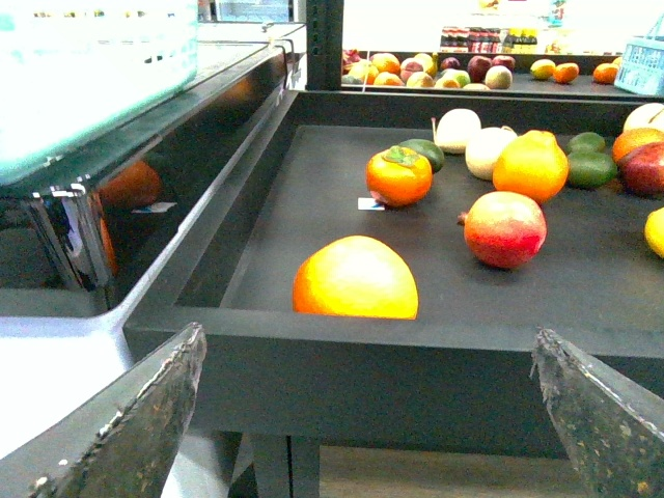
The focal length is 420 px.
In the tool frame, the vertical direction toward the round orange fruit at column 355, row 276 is down.
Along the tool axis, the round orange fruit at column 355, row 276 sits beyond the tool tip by 6.5 inches.
